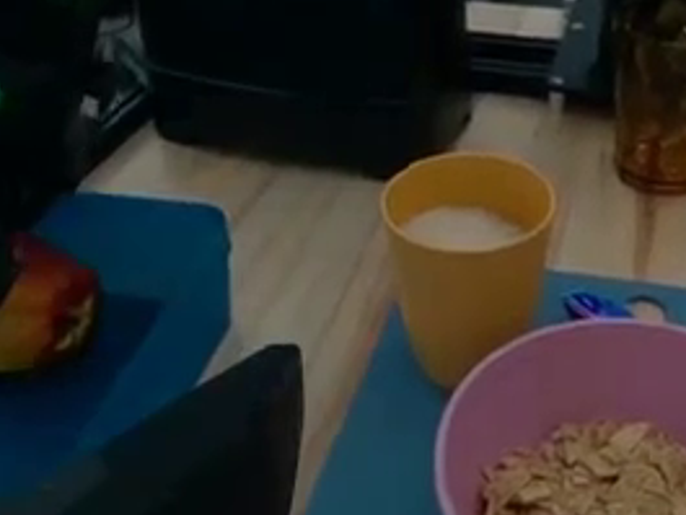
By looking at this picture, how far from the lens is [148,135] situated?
679 millimetres

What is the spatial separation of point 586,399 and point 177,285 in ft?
0.80

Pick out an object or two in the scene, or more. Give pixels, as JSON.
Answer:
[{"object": "apple", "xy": [24, 317]}]

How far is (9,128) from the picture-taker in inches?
13.91

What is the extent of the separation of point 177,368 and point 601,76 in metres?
0.40

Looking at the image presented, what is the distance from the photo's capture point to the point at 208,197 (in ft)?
1.98

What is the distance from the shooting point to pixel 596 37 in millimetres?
680

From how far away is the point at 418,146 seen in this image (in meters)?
0.59

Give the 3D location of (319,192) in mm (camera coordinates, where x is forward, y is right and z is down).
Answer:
(594, -14, -45)

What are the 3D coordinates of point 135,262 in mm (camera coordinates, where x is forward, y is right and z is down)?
(495, -115, 3)

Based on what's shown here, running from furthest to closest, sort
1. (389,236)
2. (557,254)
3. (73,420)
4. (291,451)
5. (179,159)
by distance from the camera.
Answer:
(179,159) → (557,254) → (73,420) → (389,236) → (291,451)

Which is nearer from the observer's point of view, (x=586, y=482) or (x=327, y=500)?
(x=586, y=482)

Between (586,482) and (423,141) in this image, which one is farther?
(423,141)

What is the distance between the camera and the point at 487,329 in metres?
0.39

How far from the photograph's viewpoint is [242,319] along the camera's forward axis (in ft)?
1.63

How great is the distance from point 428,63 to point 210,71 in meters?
0.16

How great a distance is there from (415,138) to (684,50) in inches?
7.42

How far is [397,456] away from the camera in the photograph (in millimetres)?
402
